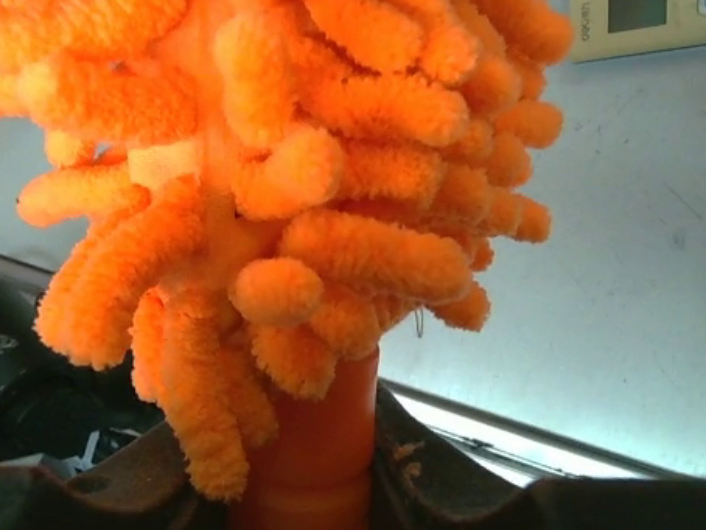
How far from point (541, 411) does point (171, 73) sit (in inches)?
10.99

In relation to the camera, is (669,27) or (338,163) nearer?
(338,163)

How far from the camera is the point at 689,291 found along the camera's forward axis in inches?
11.30

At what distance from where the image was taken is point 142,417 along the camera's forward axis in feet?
1.240

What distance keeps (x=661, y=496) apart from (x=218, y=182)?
0.059 metres

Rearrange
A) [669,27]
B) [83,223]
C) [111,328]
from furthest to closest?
1. [83,223]
2. [669,27]
3. [111,328]

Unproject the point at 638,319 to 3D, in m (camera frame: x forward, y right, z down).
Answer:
(0.294, 0.132, 0.026)

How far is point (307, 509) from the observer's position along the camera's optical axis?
88mm

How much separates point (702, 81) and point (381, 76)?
0.267 meters

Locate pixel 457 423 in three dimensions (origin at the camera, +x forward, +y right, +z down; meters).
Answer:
(0.323, 0.055, 0.084)

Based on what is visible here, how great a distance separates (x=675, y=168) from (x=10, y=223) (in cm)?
44.7

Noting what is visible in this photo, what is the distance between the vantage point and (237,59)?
70 millimetres

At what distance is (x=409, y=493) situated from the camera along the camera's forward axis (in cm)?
7.4

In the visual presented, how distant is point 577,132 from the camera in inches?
12.16

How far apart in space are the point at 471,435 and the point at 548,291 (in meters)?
0.084

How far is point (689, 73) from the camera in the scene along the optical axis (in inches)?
11.51

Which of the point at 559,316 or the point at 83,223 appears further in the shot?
the point at 83,223

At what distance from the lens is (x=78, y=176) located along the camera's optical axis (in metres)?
0.083

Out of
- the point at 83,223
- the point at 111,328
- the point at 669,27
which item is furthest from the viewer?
the point at 83,223

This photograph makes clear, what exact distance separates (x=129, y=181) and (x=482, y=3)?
5.7 cm

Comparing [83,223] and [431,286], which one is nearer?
[431,286]

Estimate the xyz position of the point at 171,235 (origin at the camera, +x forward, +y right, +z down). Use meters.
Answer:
(0.074, -0.022, -0.004)

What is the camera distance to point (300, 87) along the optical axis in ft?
0.248
